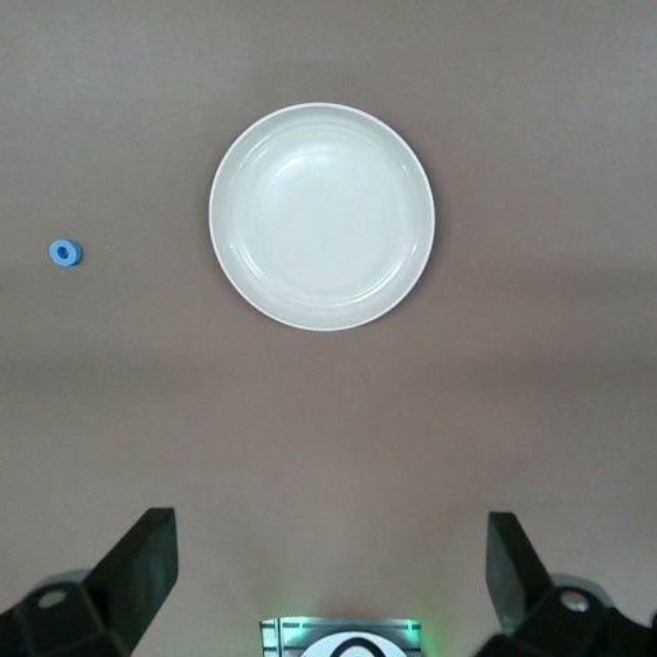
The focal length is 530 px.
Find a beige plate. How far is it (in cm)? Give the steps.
Position in the image: (323, 215)
Edge pixels: (322, 103), (322, 330)
Size in the image = 330 − 103 = 227 px
Real size ≈ 19.9 cm
Depth = focal length × real size ÷ size in the image = 530 × 19.9 ÷ 227 = 46.5 cm
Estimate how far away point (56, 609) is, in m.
0.101
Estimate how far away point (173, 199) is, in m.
0.482
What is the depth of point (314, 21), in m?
0.433
